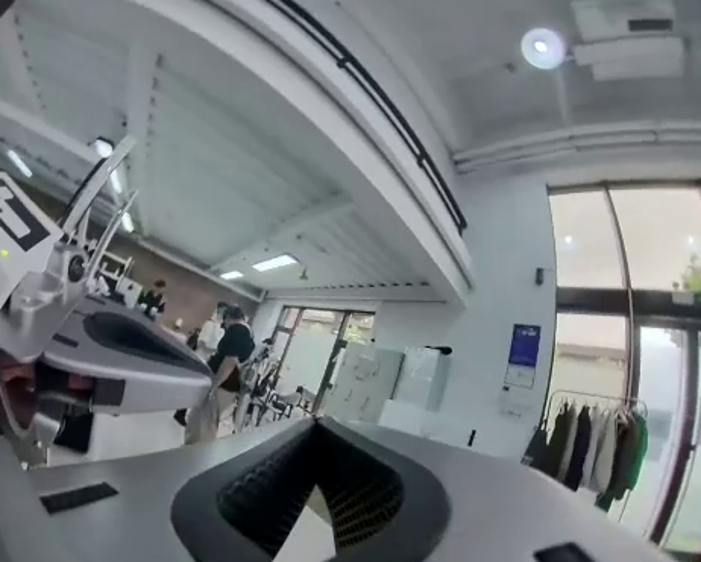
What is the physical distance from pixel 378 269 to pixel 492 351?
1783 mm

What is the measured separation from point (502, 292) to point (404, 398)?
1728 millimetres

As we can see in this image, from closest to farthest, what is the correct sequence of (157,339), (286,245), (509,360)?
(157,339), (509,360), (286,245)

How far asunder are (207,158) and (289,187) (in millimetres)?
922

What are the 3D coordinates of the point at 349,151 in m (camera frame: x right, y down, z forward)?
(0.010, -0.827, 1.383)

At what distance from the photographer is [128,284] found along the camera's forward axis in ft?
12.247

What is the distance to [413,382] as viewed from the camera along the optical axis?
2.397 meters

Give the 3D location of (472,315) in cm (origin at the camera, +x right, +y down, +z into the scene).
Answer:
(152.4, 39.6, 270.1)

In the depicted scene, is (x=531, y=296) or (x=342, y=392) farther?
(x=342, y=392)

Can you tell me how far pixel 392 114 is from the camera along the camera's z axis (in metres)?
2.104

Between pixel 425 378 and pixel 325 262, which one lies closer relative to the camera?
pixel 425 378

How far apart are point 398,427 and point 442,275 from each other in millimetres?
1636

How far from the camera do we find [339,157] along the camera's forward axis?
4.548 feet

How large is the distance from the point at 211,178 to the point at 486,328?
11.859 feet

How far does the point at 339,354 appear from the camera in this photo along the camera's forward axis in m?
4.150

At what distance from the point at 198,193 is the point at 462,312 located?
3775mm

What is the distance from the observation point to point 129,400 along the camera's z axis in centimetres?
7.4

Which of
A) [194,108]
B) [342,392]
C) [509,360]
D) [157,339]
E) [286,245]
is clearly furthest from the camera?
[286,245]

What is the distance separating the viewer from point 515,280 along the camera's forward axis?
8.359 ft

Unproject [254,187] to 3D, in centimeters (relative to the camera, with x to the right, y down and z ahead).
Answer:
(-100.9, -102.9, 226.7)

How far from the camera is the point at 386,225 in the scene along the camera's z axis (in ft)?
6.239

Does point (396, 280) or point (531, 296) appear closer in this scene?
point (531, 296)

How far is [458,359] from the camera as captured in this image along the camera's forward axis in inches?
99.98
